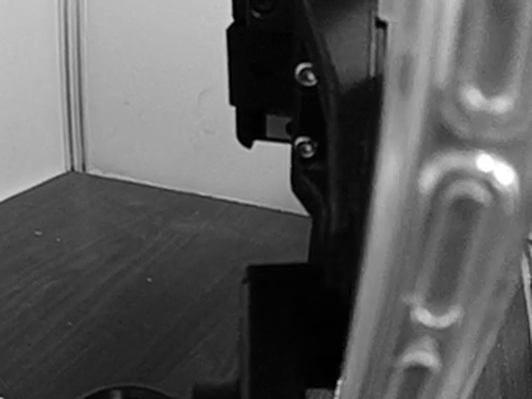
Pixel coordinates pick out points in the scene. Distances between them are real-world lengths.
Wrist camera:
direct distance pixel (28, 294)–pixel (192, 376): 20.4 centimetres
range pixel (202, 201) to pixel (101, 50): 32.7 centimetres
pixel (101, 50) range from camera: 83.4 centimetres
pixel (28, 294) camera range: 47.7 centimetres
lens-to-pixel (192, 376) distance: 38.9 centimetres
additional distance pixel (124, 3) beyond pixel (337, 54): 68.5 centimetres
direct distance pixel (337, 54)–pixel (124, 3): 78.0 centimetres
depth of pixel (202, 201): 74.5 centimetres
